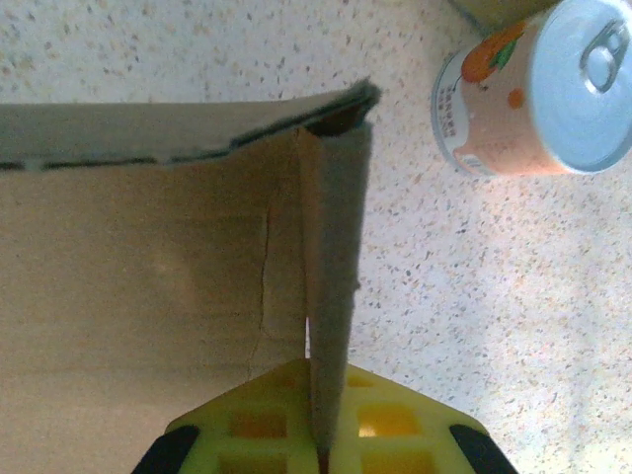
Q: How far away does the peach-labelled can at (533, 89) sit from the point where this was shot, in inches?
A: 6.0 inches
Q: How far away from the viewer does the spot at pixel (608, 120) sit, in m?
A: 0.171 meters
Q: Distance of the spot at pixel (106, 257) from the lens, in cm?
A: 14.2 centimeters
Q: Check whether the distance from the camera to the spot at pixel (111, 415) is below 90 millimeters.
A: nope
